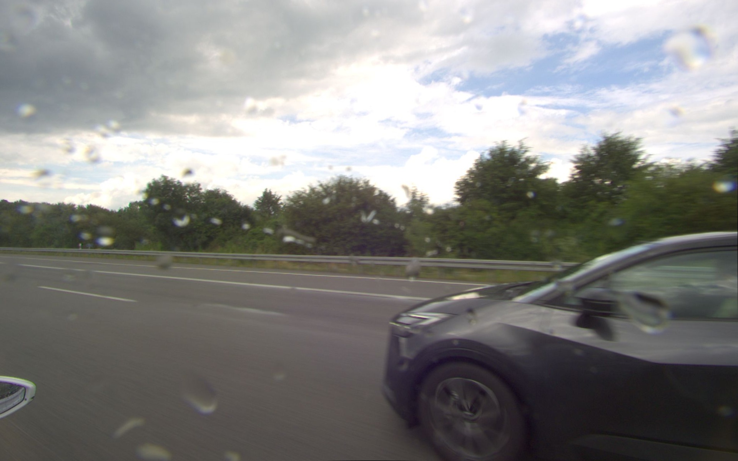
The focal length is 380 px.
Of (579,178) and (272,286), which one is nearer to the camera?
(272,286)

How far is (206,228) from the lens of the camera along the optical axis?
145 ft

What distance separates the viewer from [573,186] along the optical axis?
31.1m

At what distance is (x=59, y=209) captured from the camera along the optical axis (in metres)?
74.6

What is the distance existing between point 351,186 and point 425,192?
6.25 meters

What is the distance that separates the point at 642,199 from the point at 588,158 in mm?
10235

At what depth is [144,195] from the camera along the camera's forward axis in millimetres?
42375

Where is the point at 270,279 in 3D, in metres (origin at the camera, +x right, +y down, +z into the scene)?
(-3.75, 1.53, 14.25)

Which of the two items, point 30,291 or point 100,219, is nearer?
point 30,291

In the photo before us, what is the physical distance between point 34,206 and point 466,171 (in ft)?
293

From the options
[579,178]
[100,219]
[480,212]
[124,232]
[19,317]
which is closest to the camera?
[19,317]

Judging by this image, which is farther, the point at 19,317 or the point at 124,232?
the point at 124,232

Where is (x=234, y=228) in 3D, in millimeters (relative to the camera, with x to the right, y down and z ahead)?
(-16083, -991, 44848)

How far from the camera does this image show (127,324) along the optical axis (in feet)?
22.0

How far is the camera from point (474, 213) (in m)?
27.6

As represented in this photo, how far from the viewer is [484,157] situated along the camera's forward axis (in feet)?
97.3

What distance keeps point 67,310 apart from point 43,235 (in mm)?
81398

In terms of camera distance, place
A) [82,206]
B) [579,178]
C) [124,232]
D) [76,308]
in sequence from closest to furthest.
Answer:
[76,308] → [579,178] → [124,232] → [82,206]

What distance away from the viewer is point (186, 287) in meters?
12.0

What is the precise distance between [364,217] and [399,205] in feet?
19.2

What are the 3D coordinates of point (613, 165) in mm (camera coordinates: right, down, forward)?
(18971, -5370, 29304)

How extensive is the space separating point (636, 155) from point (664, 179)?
9.19 m

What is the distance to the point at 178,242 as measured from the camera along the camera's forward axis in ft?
149
